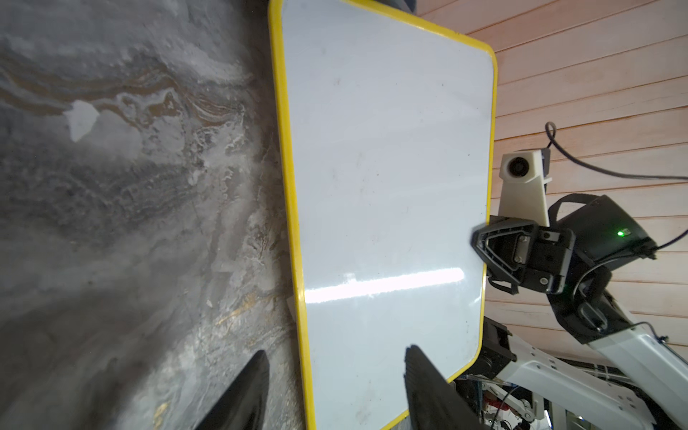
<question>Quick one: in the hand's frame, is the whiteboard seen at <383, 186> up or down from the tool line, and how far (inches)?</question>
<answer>Up by 1.4 in</answer>
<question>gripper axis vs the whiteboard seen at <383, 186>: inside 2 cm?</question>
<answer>No</answer>
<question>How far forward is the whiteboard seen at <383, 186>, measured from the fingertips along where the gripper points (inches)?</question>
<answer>About 3.3 in</answer>
